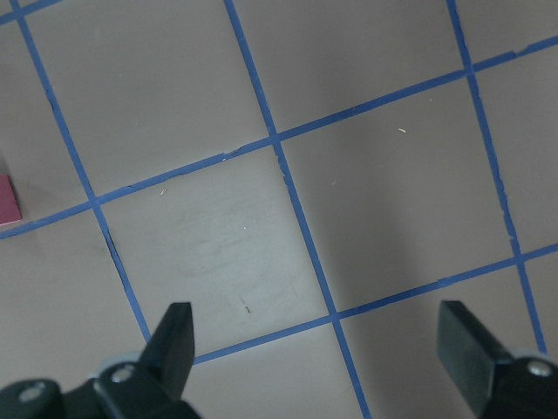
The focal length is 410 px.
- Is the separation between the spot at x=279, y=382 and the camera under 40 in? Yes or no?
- Yes
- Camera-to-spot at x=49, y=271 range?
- 21 in
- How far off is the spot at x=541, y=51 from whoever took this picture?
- 18 in
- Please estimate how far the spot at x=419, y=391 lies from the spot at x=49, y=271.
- 20 in
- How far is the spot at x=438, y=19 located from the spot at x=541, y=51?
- 5 in
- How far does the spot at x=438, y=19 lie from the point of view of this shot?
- 18 in
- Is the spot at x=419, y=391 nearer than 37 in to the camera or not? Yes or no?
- Yes
